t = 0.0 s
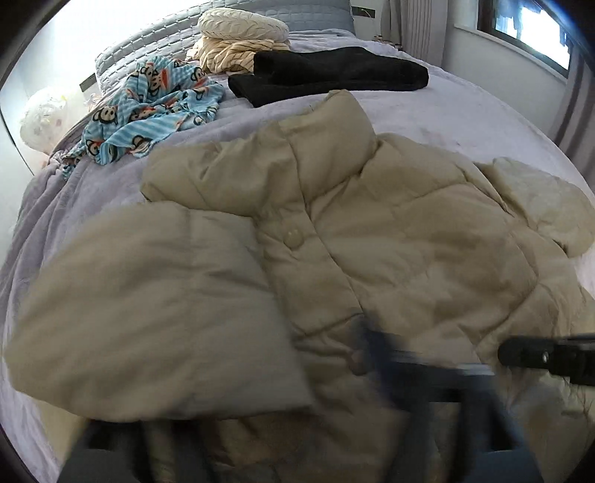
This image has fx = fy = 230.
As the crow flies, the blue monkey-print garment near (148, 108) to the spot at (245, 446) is 23 in.
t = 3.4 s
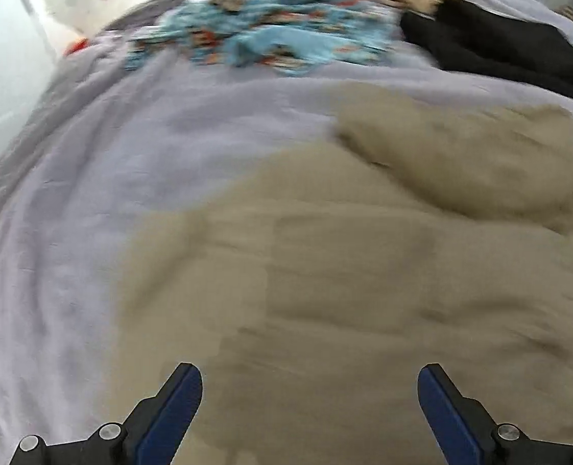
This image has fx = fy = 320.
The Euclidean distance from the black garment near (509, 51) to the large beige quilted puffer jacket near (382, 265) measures 18 in.
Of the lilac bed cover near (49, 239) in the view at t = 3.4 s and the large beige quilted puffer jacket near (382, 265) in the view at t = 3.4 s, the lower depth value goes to the large beige quilted puffer jacket.
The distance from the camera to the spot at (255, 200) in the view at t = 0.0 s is 7 in.
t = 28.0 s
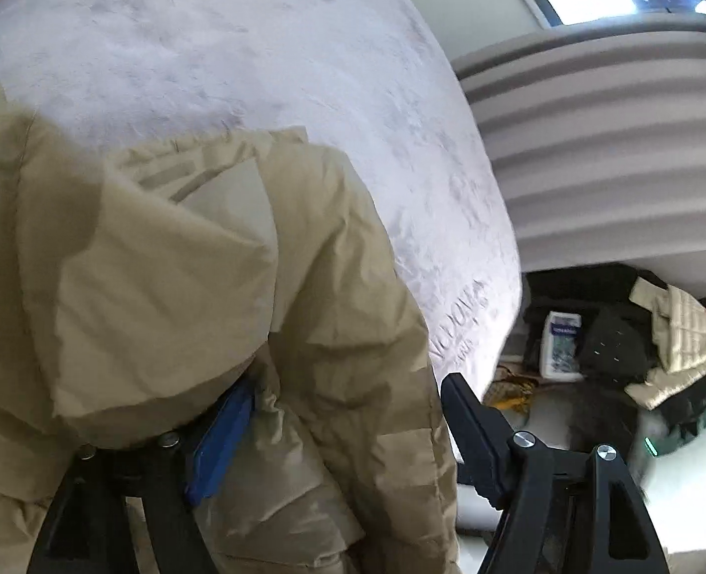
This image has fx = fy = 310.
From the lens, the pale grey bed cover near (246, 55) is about 8 in away.
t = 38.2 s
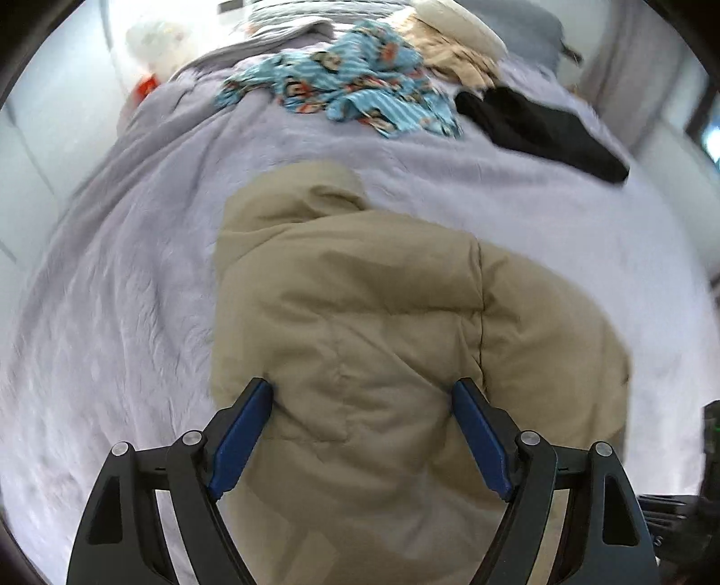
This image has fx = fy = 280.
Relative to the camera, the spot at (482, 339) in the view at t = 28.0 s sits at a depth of 16 in.
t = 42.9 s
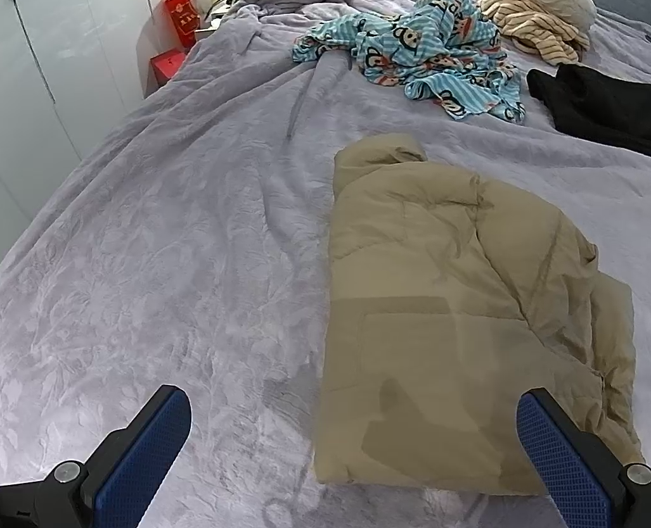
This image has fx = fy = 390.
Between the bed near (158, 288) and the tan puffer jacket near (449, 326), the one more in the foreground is the tan puffer jacket.
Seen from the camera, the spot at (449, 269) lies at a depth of 12 in.
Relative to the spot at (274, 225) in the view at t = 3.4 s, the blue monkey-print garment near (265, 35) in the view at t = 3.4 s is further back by 7 in.
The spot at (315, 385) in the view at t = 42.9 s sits 14 in from the camera.
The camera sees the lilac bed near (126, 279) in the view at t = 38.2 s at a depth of 9 in.
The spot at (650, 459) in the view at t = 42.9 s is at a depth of 11 in.
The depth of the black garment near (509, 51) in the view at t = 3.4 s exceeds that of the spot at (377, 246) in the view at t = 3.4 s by 7 in.
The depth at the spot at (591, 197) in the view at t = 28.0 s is 28 in.
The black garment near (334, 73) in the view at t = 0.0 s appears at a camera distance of 14 in.
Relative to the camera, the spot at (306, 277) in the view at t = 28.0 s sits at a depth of 5 in.
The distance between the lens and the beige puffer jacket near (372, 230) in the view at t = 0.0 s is 7 in.
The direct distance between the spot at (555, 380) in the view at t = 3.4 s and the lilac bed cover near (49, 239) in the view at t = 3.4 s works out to 17 in.
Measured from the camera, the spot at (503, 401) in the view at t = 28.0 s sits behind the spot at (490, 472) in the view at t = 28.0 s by 31 in.
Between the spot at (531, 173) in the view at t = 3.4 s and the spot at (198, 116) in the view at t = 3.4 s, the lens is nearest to the spot at (531, 173) in the view at t = 3.4 s.
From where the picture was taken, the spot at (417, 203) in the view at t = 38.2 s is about 12 in away.
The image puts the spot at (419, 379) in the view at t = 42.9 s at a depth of 10 in.
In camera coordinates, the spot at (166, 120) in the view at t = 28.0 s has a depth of 6 in.
